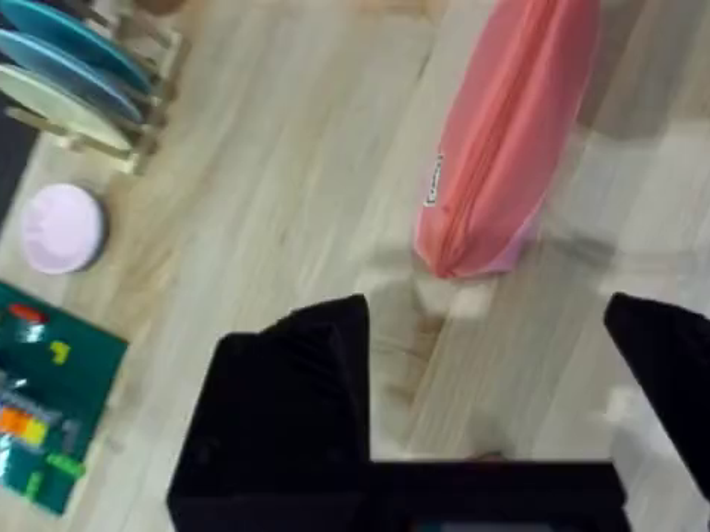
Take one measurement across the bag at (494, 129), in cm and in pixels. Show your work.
True size ≈ 7.9 cm
Edge pixels: (450, 112), (559, 154)
Size in the image = √((559 − 450)² + (154 − 112)²) = 117 px
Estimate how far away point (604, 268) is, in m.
0.384
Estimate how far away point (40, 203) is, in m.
0.475
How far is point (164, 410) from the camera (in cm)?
45.0
